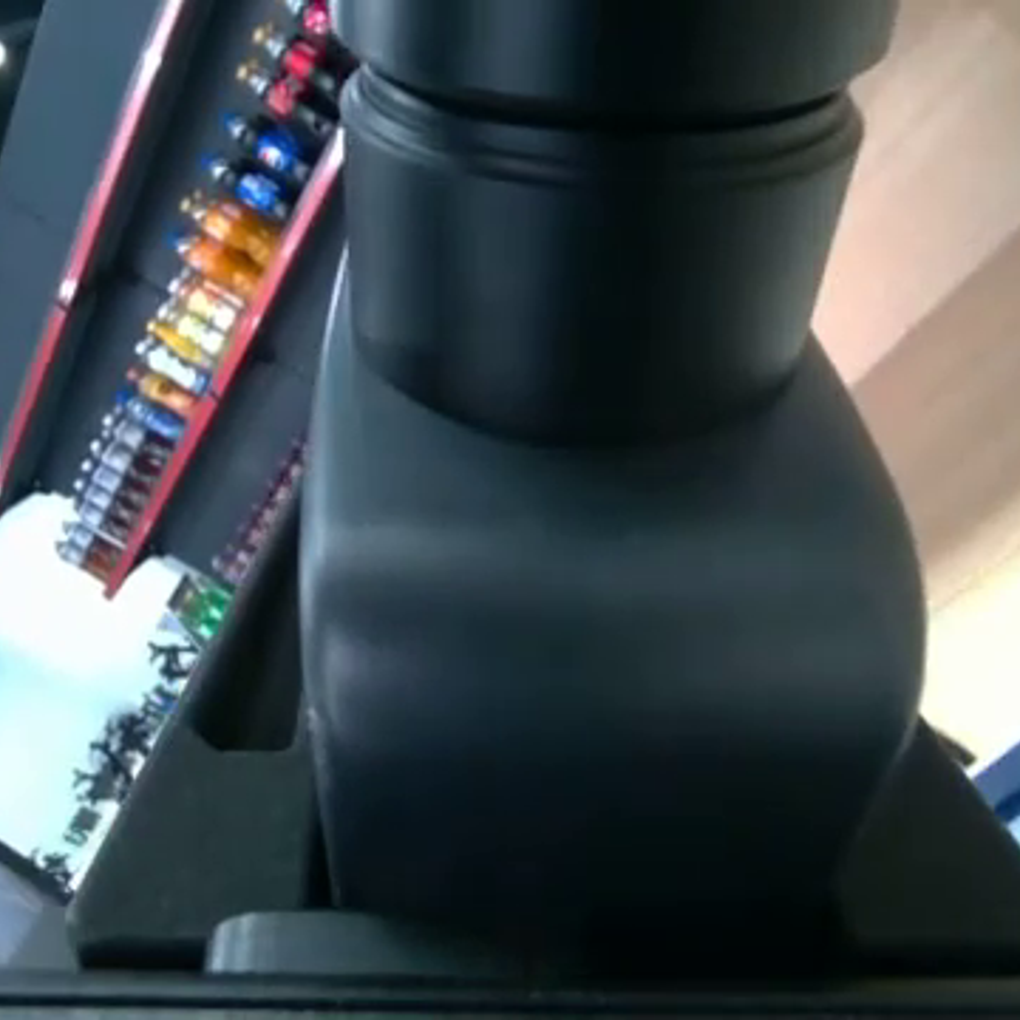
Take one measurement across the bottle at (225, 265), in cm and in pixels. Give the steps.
True size: about 19.6 cm
Endpoints: (175, 236), (256, 284)
Size in pixels = sqrt((256 - 175)^2 + (284 - 236)^2) = 94 px
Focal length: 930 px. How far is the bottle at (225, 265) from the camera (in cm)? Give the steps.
Depth = focal length * true size / size in pixels = 930 * 19.6 / 94 = 193.9 cm
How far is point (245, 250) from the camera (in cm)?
200.4
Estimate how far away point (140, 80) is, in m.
1.832
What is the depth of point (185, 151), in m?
1.985
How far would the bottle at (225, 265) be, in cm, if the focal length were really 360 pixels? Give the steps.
Depth = focal length * true size / size in pixels = 360 * 19.6 / 94 = 75.1 cm
